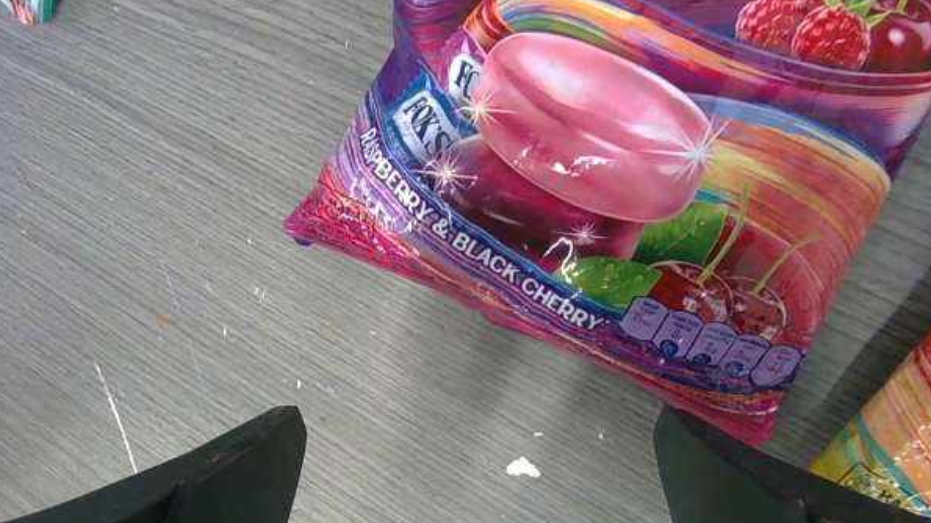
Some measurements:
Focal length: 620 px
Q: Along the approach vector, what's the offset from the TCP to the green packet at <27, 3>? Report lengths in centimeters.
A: 13.6
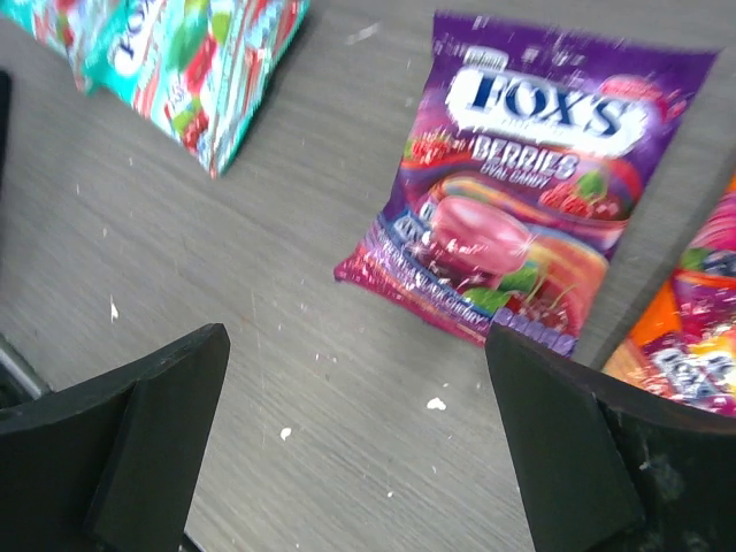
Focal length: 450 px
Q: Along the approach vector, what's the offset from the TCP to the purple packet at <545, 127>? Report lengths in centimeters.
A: 12.2
